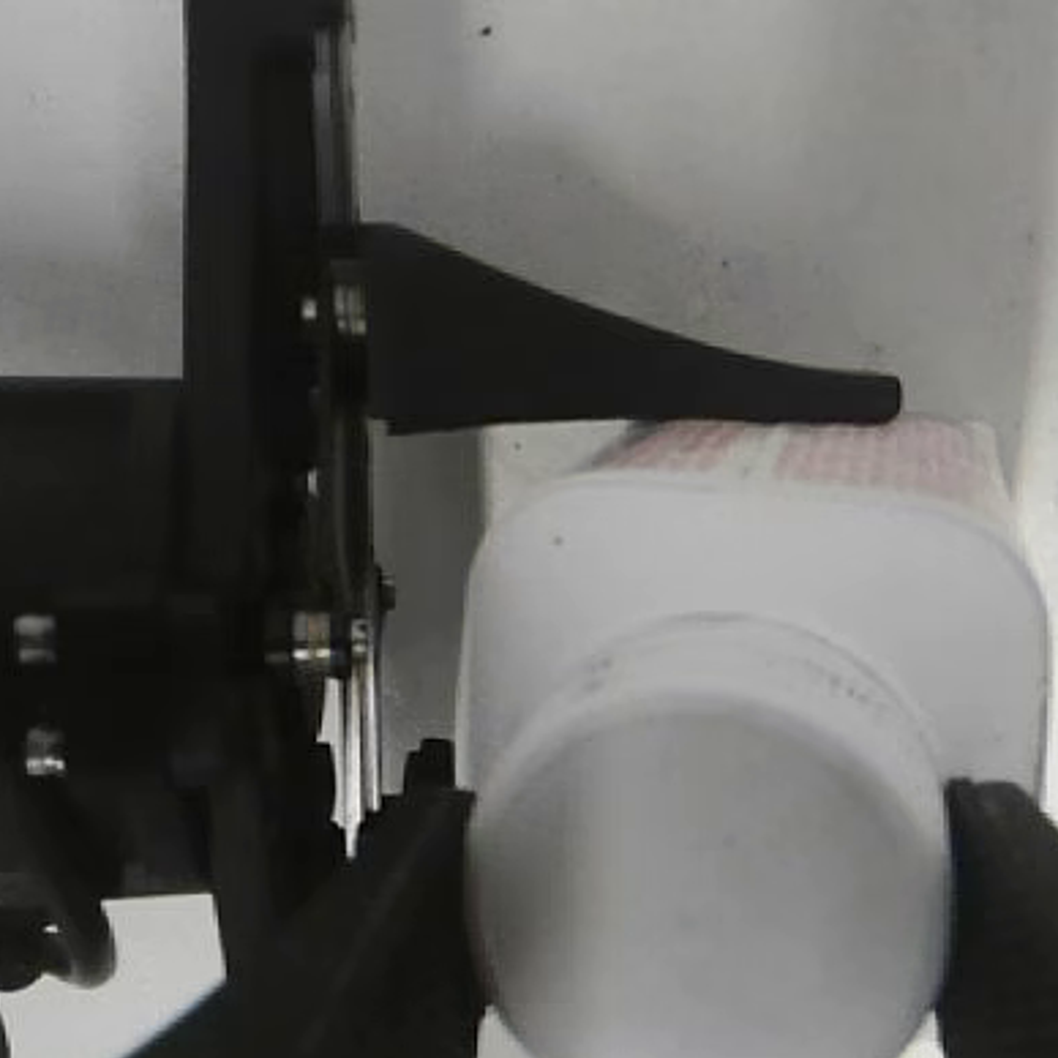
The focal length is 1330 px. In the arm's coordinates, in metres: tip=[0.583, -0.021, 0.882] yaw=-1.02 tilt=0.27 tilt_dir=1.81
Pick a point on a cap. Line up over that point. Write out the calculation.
Cap: pixel (710, 887)
Where the gripper would land: (717, 886)
Gap right in the image ≈ 0.004 m
Gap up in the image ≈ 0.013 m
Image right, in the arm's axes = (cos(yaw), sin(yaw)) = (cos(-1.02), sin(-1.02)) = (0.523, -0.852)
Image up, in the arm's axes = (-sin(yaw), cos(yaw)) = (0.852, 0.523)
Move = gap right · image right + gap up · image up = 0.004 · (0.523, -0.852) + 0.013 · (0.852, 0.523) = (0.013, 0.003) m
Goal = tip + move = (0.583, -0.021) + (0.013, 0.003) = (0.596, -0.018) m
Distance to move = √(0.013² + 0.003²) = 0.013 m
Lined up before the move (within 0.02 m)? 0.013 < 0.02, so yes
